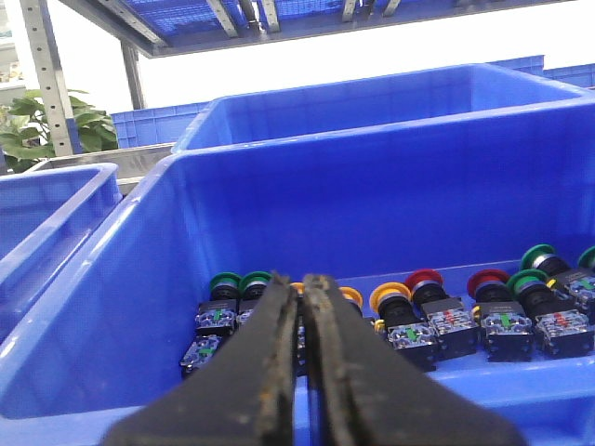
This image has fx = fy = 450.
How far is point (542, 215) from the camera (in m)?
0.46
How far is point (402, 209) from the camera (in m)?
0.46
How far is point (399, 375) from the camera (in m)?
0.07
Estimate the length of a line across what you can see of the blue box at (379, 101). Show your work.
True size ≈ 42.7 cm
Opposite edges: (189, 125), (550, 81)
Size in the image = √((550 − 189)² + (125 − 81)²) = 364 px
